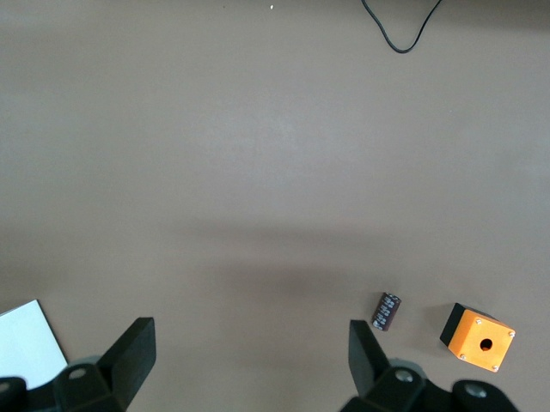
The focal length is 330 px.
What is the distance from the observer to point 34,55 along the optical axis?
566mm

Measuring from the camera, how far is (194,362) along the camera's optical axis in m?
0.62

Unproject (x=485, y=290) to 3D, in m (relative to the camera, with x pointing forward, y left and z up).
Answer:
(0.598, -0.377, -0.151)

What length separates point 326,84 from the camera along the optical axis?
565 millimetres

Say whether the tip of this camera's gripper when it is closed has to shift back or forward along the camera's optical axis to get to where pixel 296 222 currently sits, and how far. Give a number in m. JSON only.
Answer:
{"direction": "forward", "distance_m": 0.426}

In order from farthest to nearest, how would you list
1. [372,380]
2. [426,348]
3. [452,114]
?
[426,348], [452,114], [372,380]

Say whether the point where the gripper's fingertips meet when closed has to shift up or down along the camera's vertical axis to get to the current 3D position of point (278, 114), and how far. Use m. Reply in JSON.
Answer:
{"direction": "up", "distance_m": 0.219}

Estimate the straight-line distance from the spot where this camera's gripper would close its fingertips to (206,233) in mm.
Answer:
444

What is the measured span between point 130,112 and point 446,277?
632 mm

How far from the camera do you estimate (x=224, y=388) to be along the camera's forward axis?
2.041ft

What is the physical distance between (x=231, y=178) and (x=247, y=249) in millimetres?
128

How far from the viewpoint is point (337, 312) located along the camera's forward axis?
0.60 m

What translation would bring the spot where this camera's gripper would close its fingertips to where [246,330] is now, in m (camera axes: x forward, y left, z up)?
(0.446, 0.046, -0.166)

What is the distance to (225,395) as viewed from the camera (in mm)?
623

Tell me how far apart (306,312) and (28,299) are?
0.51 meters

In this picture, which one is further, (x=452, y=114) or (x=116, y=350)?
(x=452, y=114)

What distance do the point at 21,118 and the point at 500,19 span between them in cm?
83.6

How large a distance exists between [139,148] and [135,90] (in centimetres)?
9.8

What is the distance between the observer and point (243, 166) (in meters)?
0.58

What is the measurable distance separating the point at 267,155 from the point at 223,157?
0.08 meters

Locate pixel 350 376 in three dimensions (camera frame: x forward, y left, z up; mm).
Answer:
(617, -136, -316)

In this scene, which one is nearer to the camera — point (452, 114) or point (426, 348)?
point (452, 114)

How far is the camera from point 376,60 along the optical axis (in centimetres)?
56.0

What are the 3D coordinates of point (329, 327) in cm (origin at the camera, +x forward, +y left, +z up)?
(60.8, -9.6, -22.0)

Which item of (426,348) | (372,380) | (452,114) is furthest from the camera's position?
(426,348)

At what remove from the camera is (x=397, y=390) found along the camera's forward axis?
0.10 metres
